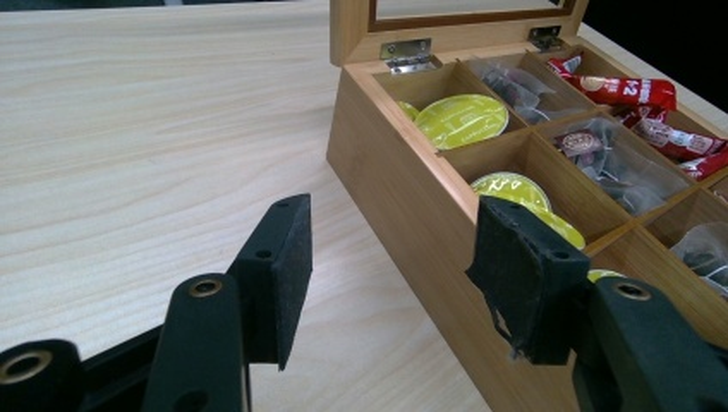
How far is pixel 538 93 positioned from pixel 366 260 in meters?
0.165

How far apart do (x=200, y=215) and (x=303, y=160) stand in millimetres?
78

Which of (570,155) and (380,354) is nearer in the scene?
(380,354)

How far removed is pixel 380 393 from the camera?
0.175m

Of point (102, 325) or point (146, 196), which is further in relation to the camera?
point (146, 196)

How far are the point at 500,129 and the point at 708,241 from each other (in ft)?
0.419

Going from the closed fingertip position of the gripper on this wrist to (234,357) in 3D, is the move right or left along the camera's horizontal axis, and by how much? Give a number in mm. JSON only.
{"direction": "left", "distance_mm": 29}

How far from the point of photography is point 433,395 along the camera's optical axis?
179 millimetres

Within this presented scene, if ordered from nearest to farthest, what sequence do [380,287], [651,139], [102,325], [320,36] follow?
[102,325], [380,287], [651,139], [320,36]

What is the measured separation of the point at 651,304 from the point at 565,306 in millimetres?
15

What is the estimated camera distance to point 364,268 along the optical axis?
0.216 metres

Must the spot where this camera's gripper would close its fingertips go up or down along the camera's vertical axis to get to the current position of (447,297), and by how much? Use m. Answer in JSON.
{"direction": "down", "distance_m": 0.040}

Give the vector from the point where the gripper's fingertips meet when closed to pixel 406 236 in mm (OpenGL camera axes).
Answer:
(13, -10, -89)

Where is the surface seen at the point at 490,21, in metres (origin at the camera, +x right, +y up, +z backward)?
(0.087, 0.126, -0.253)

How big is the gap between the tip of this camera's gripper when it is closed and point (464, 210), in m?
0.056

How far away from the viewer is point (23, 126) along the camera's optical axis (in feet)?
0.762

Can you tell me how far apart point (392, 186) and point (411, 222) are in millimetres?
22

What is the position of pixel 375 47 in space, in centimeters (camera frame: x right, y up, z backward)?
(0.8, 9.2, -21.5)

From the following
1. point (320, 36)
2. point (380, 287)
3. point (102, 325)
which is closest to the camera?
point (102, 325)

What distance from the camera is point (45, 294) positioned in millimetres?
173

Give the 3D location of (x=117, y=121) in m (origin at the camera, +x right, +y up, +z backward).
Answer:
(-0.166, 0.057, -0.250)

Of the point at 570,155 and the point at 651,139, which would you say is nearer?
the point at 570,155

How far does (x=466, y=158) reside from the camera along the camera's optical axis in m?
0.190

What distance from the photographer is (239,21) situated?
36.2 centimetres

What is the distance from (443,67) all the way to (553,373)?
18.0 cm

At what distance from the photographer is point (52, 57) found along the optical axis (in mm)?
278

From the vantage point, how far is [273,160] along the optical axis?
25.5 cm
